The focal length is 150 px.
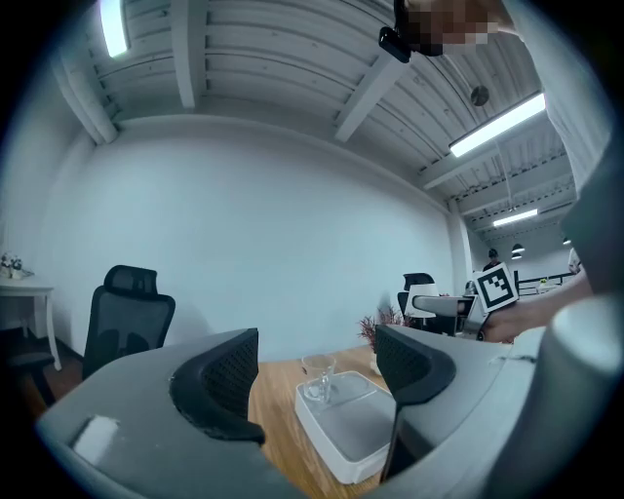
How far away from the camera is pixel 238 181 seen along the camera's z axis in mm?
1089

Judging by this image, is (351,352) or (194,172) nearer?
(351,352)

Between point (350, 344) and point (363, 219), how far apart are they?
1254 millimetres

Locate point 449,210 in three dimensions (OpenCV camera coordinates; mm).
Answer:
(2930, -878, 2476)

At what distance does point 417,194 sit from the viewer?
2082mm

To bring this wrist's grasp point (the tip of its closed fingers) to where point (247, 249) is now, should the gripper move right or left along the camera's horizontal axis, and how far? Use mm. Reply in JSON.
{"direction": "left", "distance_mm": 515}

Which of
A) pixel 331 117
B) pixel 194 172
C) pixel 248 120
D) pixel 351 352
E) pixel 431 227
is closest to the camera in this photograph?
pixel 351 352

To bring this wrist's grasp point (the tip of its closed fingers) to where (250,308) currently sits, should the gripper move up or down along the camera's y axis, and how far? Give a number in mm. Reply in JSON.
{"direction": "down", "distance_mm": 372}

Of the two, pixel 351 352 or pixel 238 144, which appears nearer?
pixel 351 352

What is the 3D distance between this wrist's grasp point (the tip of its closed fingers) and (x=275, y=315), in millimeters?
1073

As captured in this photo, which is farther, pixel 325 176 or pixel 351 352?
pixel 325 176

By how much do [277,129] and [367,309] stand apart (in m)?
2.025

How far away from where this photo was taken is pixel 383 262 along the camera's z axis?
1518mm

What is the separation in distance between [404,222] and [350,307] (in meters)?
1.346

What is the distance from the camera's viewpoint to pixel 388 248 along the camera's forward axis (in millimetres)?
1581

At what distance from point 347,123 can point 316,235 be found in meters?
1.200

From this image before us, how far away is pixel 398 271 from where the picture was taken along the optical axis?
5.220ft

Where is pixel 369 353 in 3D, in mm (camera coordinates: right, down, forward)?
(277, 531, 642)

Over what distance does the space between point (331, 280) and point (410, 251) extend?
1.243 meters

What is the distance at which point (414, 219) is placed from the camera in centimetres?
190.9

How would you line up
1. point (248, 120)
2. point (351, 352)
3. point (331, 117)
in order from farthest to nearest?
point (331, 117)
point (248, 120)
point (351, 352)

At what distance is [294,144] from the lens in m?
1.355

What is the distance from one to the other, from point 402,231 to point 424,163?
1.296 metres

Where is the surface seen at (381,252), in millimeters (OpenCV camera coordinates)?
(730, 29, 1530)

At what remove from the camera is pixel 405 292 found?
129.5cm

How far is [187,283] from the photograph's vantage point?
0.843 m

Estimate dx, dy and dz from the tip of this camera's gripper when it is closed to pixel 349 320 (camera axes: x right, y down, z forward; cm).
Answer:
(30.8, 58.9, 114.9)
